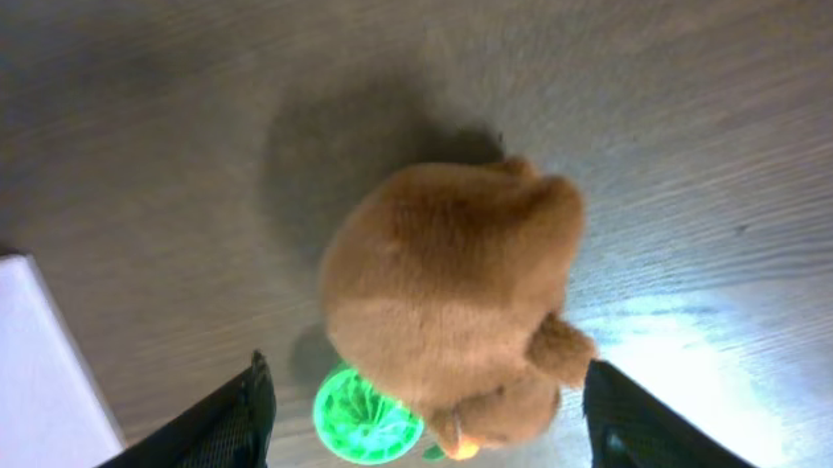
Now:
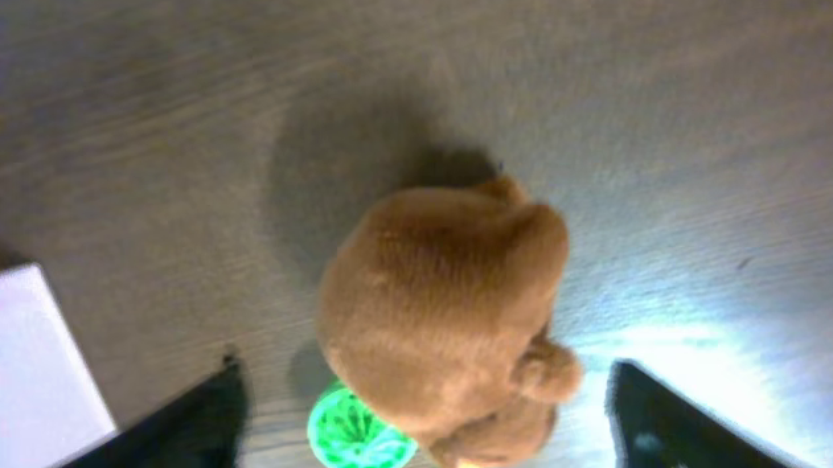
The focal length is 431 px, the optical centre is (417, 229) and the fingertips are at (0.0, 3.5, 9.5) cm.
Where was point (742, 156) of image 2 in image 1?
[738, 120]
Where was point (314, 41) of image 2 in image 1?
[309, 18]
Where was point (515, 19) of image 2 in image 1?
out of view
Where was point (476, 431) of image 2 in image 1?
[481, 405]
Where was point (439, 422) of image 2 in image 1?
[443, 392]
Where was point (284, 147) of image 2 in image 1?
[281, 125]
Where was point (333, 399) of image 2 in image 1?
[338, 381]
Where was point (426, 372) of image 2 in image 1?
[435, 343]
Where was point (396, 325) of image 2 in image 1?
[406, 296]
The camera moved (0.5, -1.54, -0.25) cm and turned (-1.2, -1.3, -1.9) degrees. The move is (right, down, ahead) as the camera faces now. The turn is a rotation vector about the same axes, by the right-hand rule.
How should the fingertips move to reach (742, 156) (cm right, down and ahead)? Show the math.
Match in image 1: (738, 120)
Lens distortion: small
Without the rotation = (738, 120) rotated by (1.2, 1.3, 1.9) degrees = (759, 119)
Disparity in y = 119 - 156 = -37 px
Pixels from centre = 119 - 229 = -110 px
Depth = (focal length * move down - pixels from centre * move ahead) / disparity = (431 * (-1.54) - (-110) * (-0.25)) / (-37) = (-663.74 - 27.5) / (-37) = -691.24 / (-37) = 18.7 cm
Right of the camera ~ 14.3 cm
Down from the camera ~ -3.2 cm
From the fingertips = (right, down, depth) - fingertips = (14.3, -3.2, 18.7) - (0.0, 3.5, 9.5) = (14.3, -6.7, 9.2) cm
Between the fingers? no
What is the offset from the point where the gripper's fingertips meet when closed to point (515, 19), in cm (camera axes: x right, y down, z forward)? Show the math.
Match in image 1: out of view, so can't triangulate
Estimated depth ~ 18.3 cm
Right of the camera = (x - centre x) * depth / focal length = (515 - 417) * 18.3 / 431 = 4.2 cm
Down from the camera = (y - centre y) * depth / focal length = (19 - 229) * 18.3 / 431 = -8.9 cm
From the fingertips = (right, down, depth) - fingertips = (4.2, -8.9, 18.3) - (0.0, 3.5, 9.5) = (4.2, -12.4, 8.8) cm
Between the fingers? no
